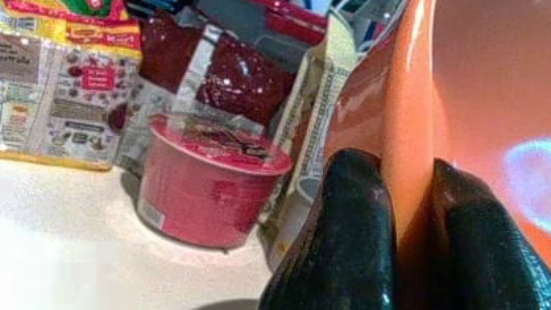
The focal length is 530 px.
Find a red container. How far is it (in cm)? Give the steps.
Pixel: (210, 176)
Opposite edges: (146, 162), (263, 203)
Size in the image = √((263 - 146)² + (203 - 162)²) = 124 px
Physical size ≈ 10.4 cm
Depth = focal length · physical size / size in the image = 530 · 10.4 / 124 = 44.5 cm
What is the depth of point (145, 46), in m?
0.52
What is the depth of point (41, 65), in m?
0.45
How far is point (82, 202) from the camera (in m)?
0.45
